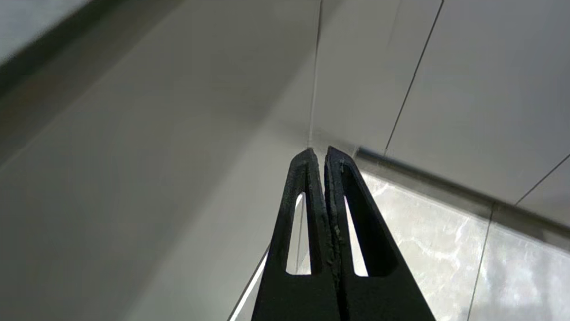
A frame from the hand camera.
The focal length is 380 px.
Looking at pixel [387, 75] and pixel [427, 238], the one further back is pixel [427, 238].
Pixel [402, 201] sits 100.5 cm from the camera.
A straight line from pixel [492, 292] to pixel [509, 236] would be 15.7 cm long.
The depth at pixel [515, 286] is 87.1 cm.
